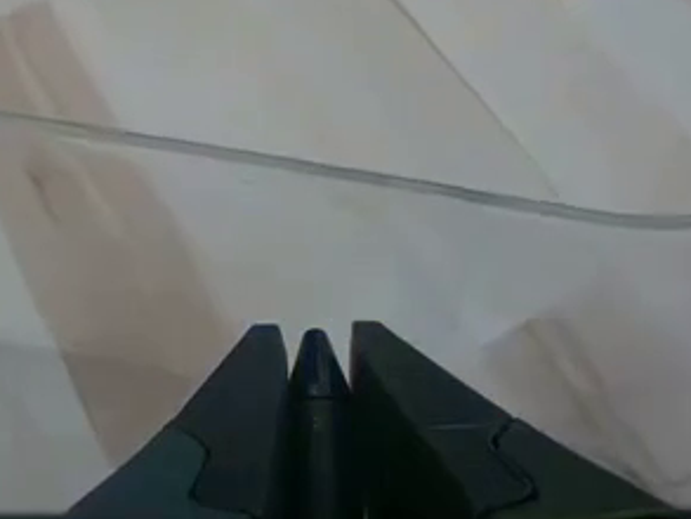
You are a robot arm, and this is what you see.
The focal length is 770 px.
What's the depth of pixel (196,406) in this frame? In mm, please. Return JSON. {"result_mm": 78}
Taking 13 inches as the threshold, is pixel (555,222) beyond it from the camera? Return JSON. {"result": false}
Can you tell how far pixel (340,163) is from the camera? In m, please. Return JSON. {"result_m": 0.210}
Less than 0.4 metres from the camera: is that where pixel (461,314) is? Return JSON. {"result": true}
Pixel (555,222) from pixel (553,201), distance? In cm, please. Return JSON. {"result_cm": 0.6}
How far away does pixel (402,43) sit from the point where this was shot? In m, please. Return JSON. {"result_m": 0.230}
